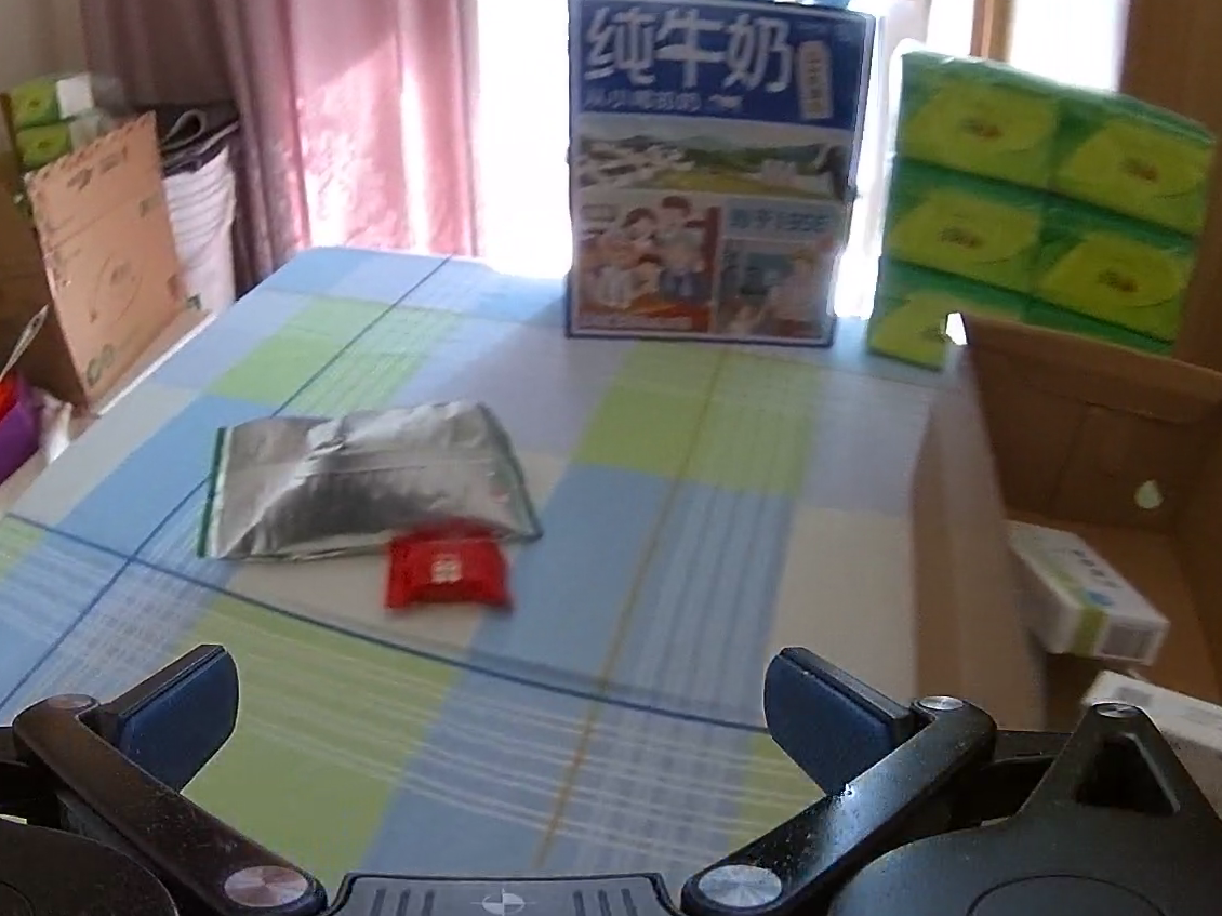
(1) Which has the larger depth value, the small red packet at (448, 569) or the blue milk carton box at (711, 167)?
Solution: It would be the blue milk carton box.
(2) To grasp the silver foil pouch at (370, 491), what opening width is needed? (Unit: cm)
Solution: 7.9 cm or so.
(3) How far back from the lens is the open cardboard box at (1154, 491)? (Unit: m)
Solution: Approximately 0.403 m.
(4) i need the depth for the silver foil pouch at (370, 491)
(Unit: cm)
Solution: Maybe 44.5 cm.
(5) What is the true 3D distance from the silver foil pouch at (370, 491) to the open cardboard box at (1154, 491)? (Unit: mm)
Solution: It's about 503 mm.
